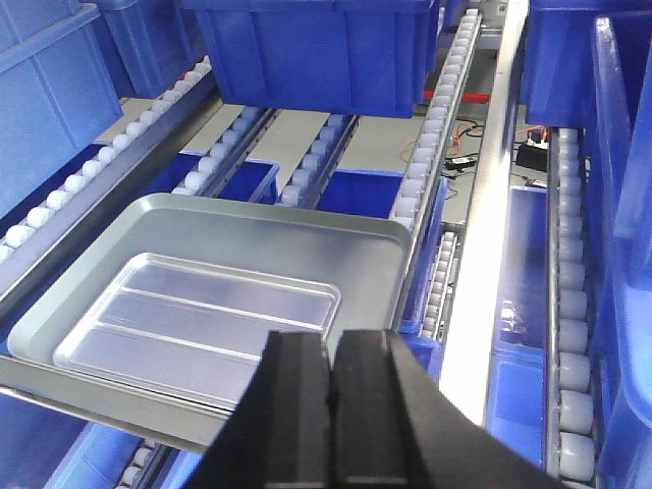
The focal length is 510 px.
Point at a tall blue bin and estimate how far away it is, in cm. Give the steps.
Pixel: (340, 56)
Opposite edges: (211, 58), (427, 58)
Span in the image = 427 - 211 = 216 px
True span ≈ 30.8 cm
Distance = focal length × true span / span in the image = 510 × 30.8 / 216 = 72.7 cm
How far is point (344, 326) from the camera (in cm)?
43.5
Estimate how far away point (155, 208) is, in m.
0.60
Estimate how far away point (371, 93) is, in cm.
70.5
